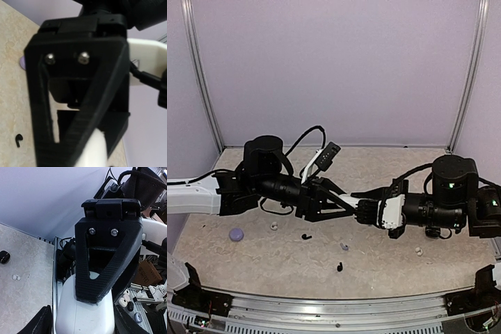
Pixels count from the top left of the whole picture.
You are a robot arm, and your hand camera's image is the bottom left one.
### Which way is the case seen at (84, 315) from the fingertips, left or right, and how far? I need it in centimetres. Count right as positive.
+0.2

